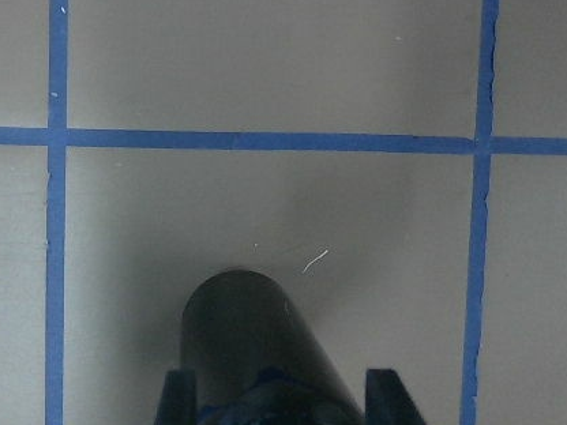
<question>What depth would a depth sensor at the camera report for pixel <517, 205>?</question>
<answer>0.377 m.</answer>
<question>Distance from pixel <406, 147> to pixel <533, 320>?</question>
<answer>0.128 m.</answer>
<question>What depth would a depth sensor at the camera report for pixel <500, 258>?</question>
<answer>0.380 m.</answer>
<question>what is distance between pixel <479, 407> and pixel <500, 258></question>
<answer>0.090 m.</answer>
